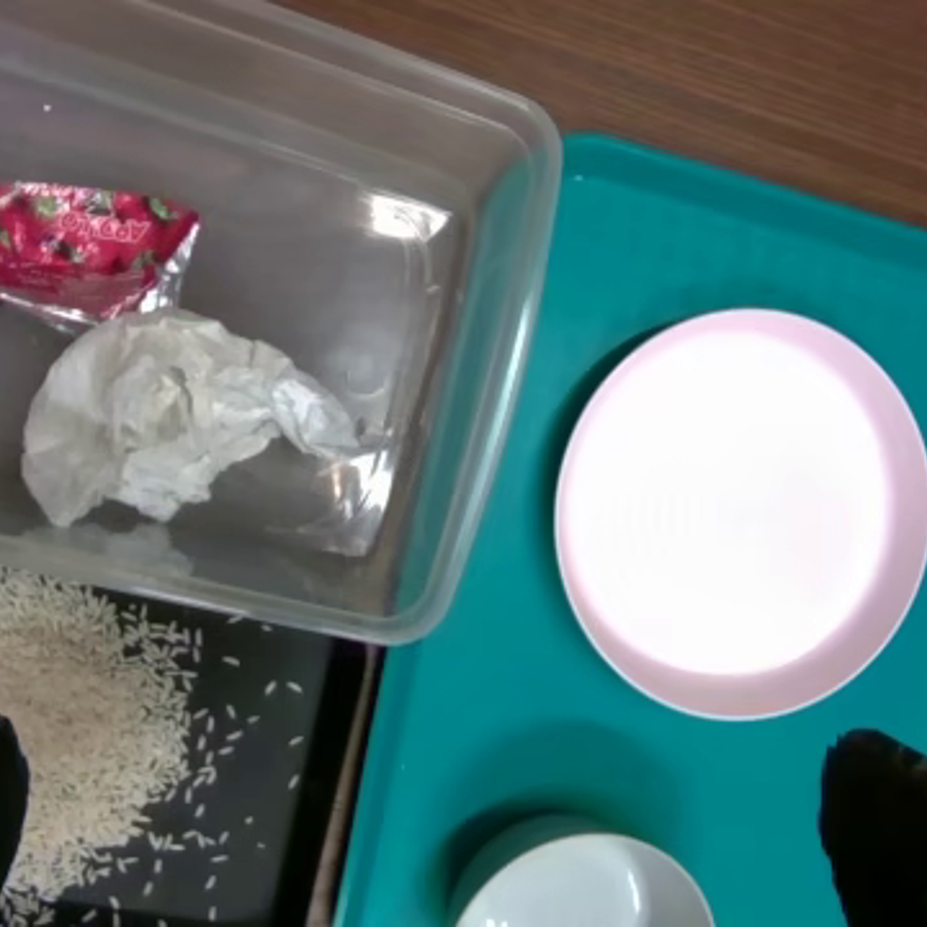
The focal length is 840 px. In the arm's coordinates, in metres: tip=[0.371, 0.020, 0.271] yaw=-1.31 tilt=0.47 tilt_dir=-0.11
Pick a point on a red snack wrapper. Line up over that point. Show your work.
Red snack wrapper: pixel (73, 248)
Where the gripper would land: (311, 531)
Error right in the image ≈ -0.095 m
Error up in the image ≈ 0.114 m
Image right, in the arm's axes = (cos(yaw), sin(yaw)) = (cos(-1.31), sin(-1.31)) = (0.258, -0.966)
Image up, in the arm's axes = (-sin(yaw), cos(yaw)) = (0.966, 0.258)
Move = error right × image right + error up × image up = -0.095 × (0.258, -0.966) + 0.114 × (0.966, 0.258) = (0.086, 0.121) m
Target = tip + move = (0.371, 0.020) + (0.086, 0.121) = (0.457, 0.141) m
Distance to move = √(0.086² + 0.121²) = 0.148 m
Lined up before the move (within 0.02 m)? 0.148 ≥ 0.02, so no
